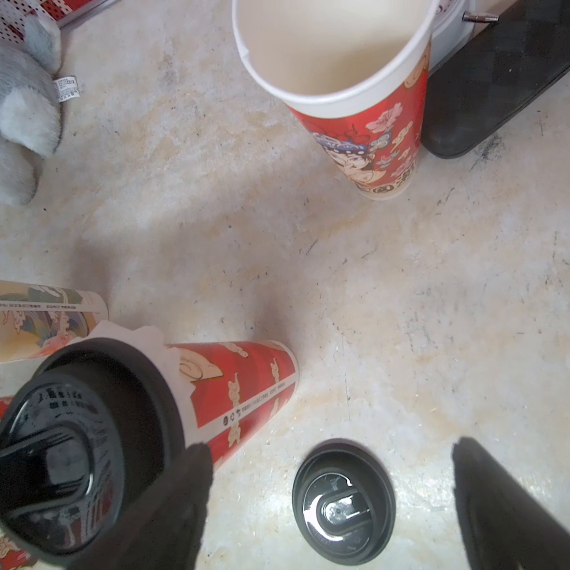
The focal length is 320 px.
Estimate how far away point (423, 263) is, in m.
0.279
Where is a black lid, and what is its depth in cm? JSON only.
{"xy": [342, 488], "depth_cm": 26.7}
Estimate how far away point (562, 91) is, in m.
0.259
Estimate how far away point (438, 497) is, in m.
0.263
